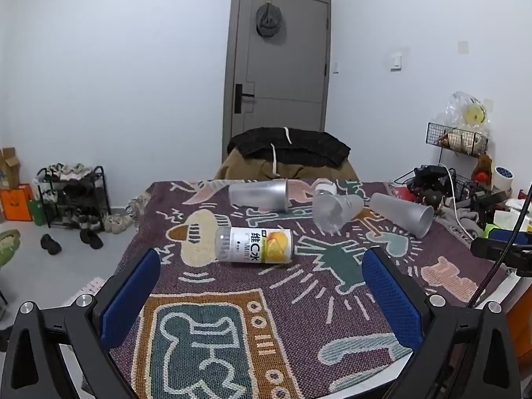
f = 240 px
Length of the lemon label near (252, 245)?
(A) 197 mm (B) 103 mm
(B)
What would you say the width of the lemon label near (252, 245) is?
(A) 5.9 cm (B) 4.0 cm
(A)
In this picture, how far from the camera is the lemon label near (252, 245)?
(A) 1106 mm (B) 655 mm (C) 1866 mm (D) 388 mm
(D)
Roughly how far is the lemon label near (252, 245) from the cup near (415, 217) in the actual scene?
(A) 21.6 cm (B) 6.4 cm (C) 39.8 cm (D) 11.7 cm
(C)
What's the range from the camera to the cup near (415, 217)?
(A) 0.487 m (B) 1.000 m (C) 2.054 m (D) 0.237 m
(A)
